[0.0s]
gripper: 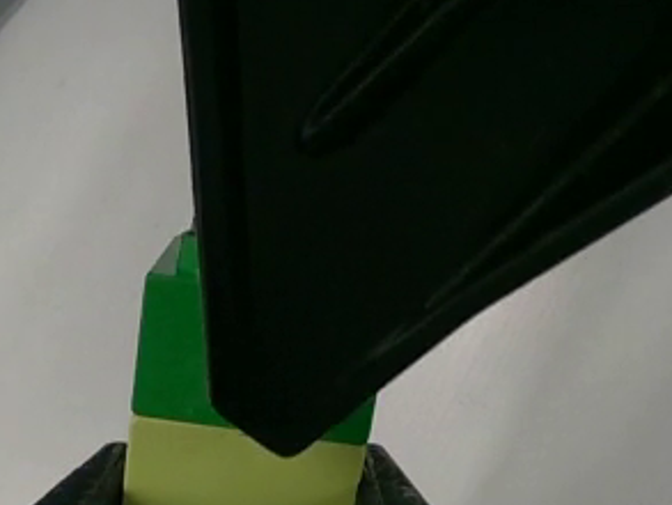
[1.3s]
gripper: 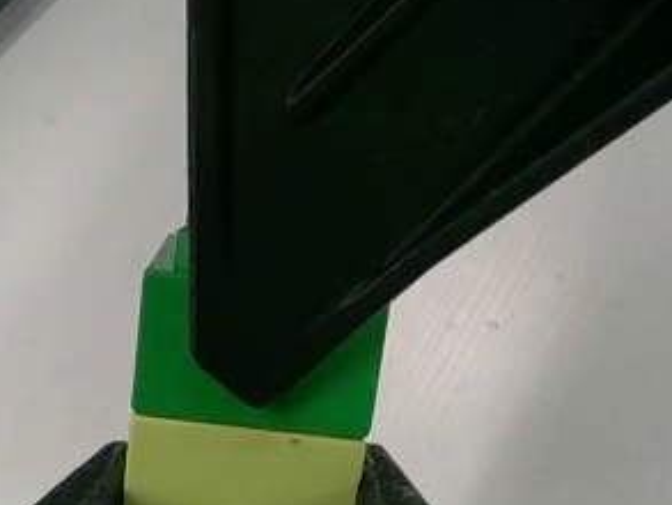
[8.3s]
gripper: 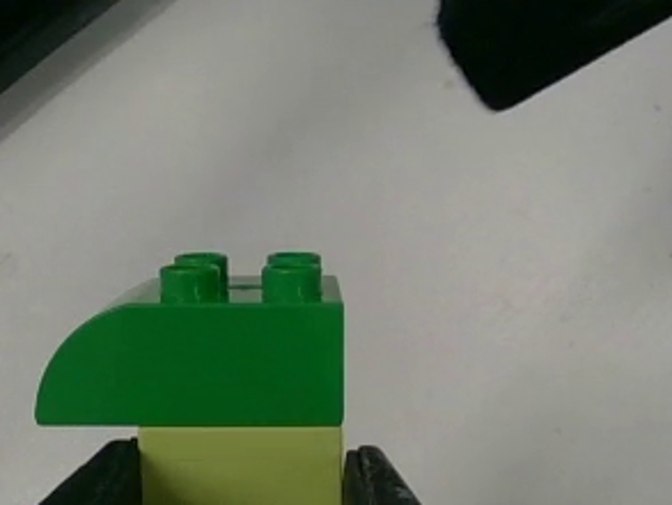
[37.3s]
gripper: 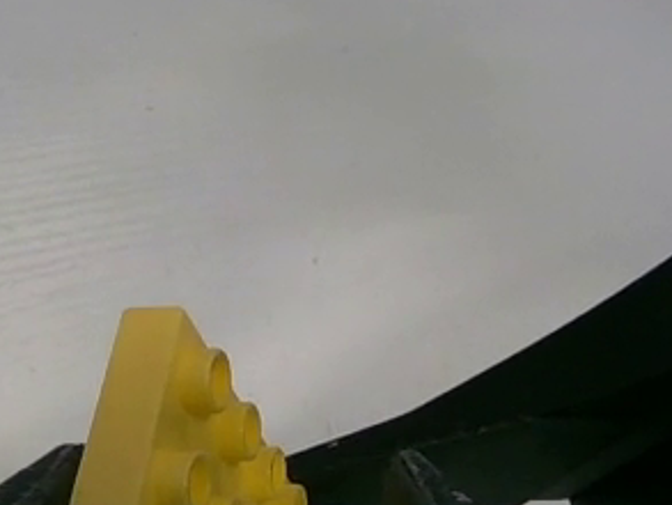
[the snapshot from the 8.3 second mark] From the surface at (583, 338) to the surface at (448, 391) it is 5.2 centimeters.
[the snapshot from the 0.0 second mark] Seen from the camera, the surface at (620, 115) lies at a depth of 7.8 centimeters.
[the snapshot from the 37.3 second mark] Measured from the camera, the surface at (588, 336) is 15.9 centimeters away.
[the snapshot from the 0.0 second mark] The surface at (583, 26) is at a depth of 7.5 centimeters.
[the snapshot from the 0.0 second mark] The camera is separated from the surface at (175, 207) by 35.8 centimeters.
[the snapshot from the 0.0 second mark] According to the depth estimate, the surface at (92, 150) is 37.0 centimeters from the camera.
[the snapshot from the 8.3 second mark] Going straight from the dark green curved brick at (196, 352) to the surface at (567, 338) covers 22.0 centimeters.
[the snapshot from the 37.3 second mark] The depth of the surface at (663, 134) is 58.6 centimeters.
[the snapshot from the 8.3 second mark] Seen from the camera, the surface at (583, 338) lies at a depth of 32.6 centimeters.
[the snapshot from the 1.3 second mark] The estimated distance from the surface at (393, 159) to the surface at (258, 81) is 1.7 centimeters.
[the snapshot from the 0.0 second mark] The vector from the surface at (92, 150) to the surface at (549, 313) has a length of 19.3 centimeters.
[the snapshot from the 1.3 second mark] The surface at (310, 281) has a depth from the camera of 10.6 centimeters.
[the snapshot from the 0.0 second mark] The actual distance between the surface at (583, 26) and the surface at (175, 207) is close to 29.4 centimeters.
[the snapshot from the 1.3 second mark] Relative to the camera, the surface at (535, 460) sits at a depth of 31.7 centimeters.
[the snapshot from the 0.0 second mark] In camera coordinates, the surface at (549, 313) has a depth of 33.3 centimeters.
